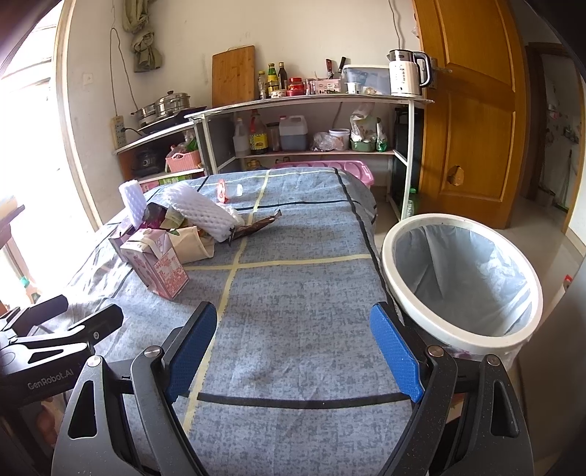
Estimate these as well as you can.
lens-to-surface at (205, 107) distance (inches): 47.1
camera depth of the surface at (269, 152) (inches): 51.4
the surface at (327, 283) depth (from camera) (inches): 8.5
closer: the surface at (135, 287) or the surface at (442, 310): surface at (135, 287)
